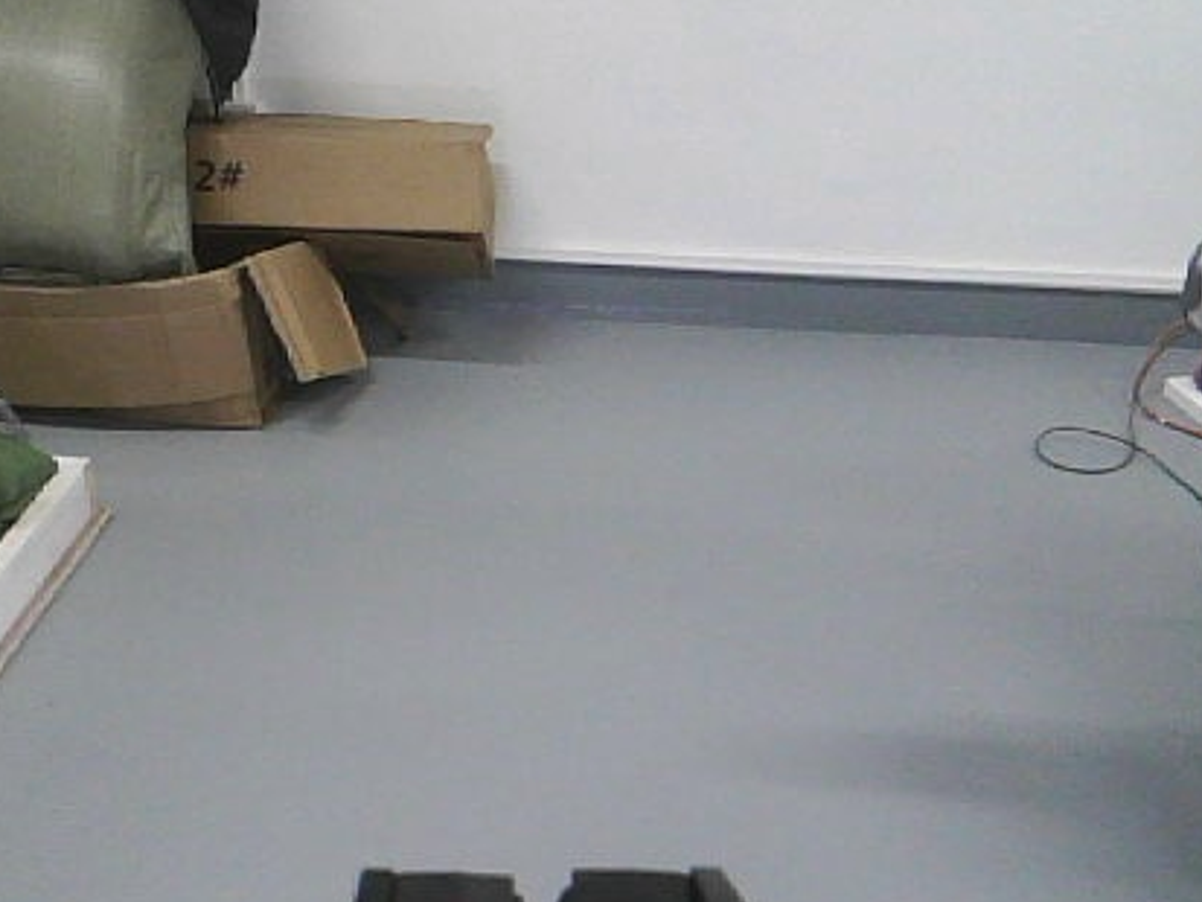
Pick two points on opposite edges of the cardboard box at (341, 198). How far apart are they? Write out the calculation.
Actual span ~ 25.3 cm
Edges: (338, 269), (345, 118)
Span in pixels = sqrt((345 - 338)**2 + (269 - 118)**2) = 151 px
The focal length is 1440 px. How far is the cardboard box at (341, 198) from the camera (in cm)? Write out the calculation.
Distance from the camera = focal length * actual span / span in pixels = 1440 * 25.3 / 151 = 241.3 cm
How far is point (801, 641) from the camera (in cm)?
183.6
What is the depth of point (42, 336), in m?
2.226
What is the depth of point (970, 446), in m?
2.330
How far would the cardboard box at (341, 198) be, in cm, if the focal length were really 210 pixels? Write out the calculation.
Distance from the camera = focal length * actual span / span in pixels = 210 * 25.3 / 151 = 35.2 cm
